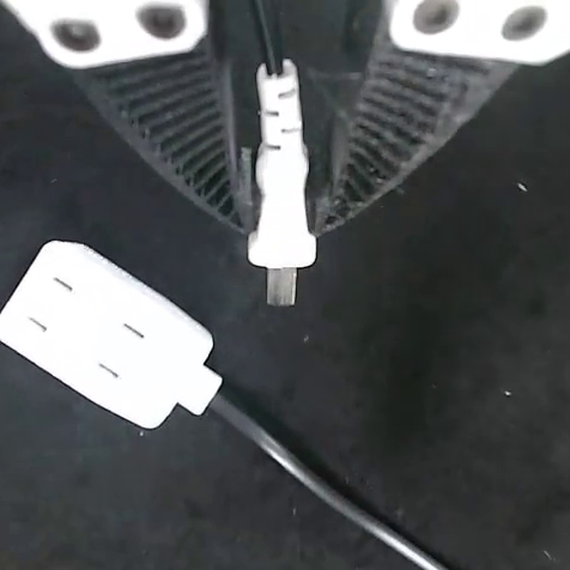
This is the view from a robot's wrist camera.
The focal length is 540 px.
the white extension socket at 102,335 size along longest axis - 57 mm
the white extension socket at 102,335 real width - 31 mm
